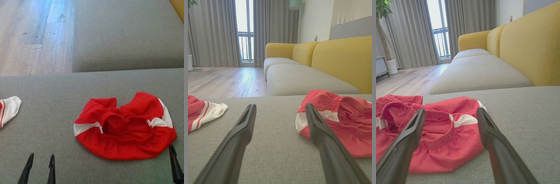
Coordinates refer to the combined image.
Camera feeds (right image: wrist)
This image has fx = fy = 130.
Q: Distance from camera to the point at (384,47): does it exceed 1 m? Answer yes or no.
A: Yes
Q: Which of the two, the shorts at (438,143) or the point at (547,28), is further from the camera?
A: point at (547,28)
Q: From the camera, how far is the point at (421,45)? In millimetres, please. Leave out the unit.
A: 3691
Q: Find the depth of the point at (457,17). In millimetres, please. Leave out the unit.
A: 3452
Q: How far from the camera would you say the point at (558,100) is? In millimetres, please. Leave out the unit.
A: 378
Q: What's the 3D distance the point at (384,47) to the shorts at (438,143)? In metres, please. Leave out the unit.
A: 3.740
